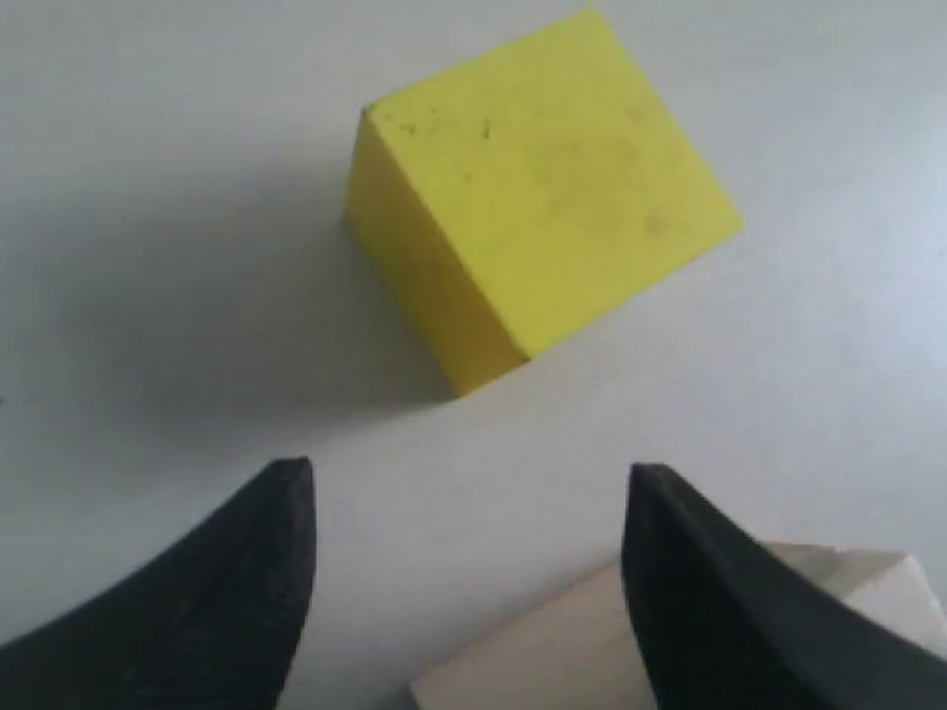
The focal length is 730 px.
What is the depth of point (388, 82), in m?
0.21
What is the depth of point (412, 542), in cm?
18.1
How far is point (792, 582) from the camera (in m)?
0.08
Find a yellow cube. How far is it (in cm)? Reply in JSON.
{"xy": [527, 188], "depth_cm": 14.8}
